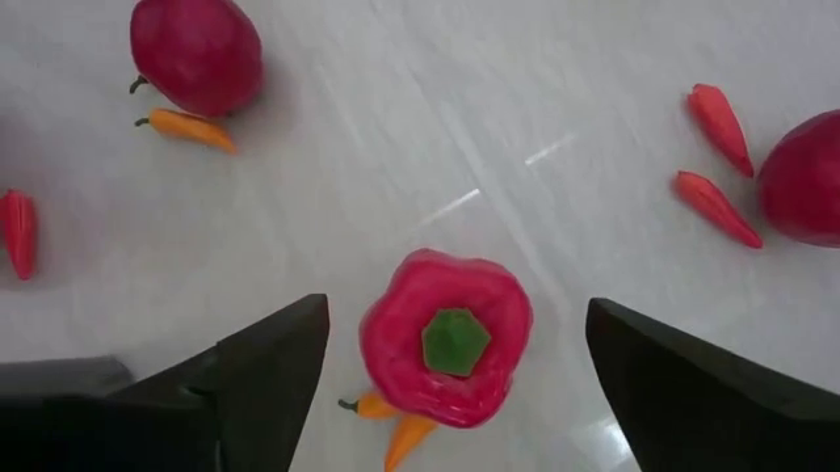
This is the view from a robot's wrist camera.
**Question:** As the camera sees it, on which side, right or left, is the slender red toy pepper at pixel x=16, y=202 free to be touched without a sideways swipe also catching the slender orange-red pepper at pixel x=179, y=125?
**Answer:** left

**Question:** Which way could the slender red toy pepper at pixel x=16, y=202 slide in the image and risk hitting the slender orange-red pepper at pixel x=179, y=125, right or left?
**Answer:** right

**Question:** A caption banner slides in from one edge of the photo. From which edge, bottom or top, must it come to cover the slender red toy pepper at pixel x=16, y=202 before the slender orange-red pepper at pixel x=179, y=125?
**Answer:** bottom

